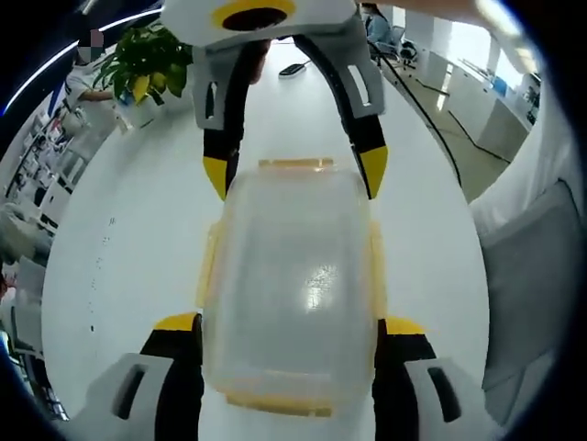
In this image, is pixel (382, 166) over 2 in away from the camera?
Yep

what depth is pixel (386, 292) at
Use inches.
6.4

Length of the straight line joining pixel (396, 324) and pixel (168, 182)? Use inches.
13.8

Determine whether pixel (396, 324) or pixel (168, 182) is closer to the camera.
pixel (396, 324)

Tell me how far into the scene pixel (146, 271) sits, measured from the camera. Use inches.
8.0

